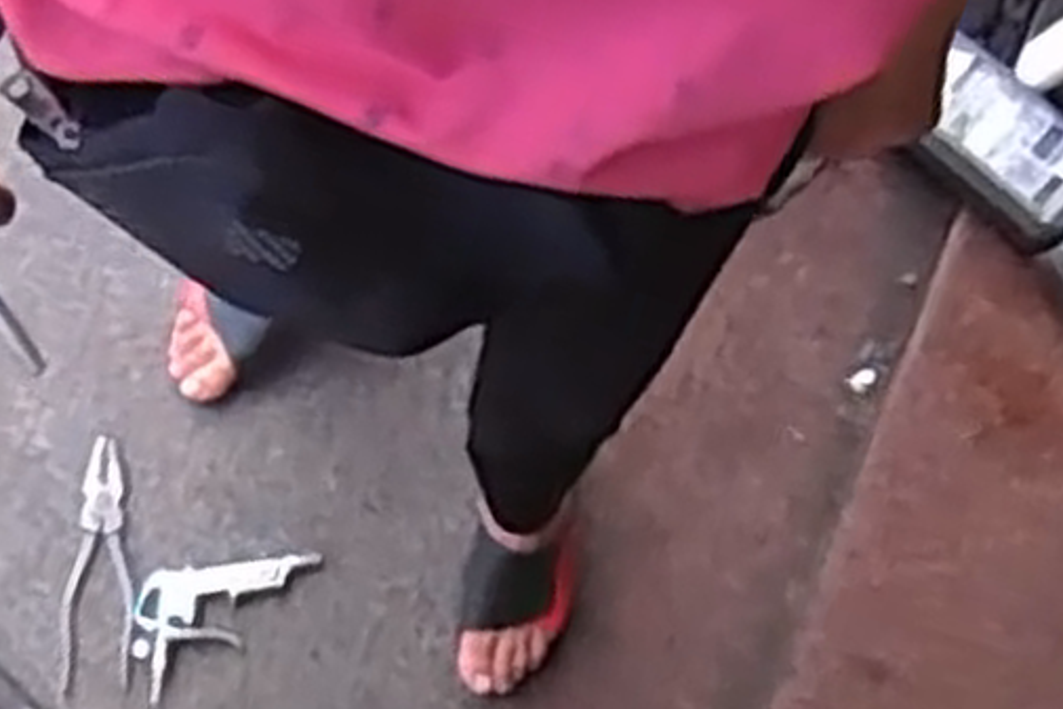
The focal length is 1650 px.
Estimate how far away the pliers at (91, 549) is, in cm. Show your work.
Edges: (97, 437), (75, 693)
Physical size parallel to the image plane ≈ 20.5 cm
Size in the image = √((97 − 75)² + (693 − 437)²) = 257 px
Depth = focal length × physical size ÷ size in the image = 1650 × 20.5 ÷ 257 = 131.6 cm
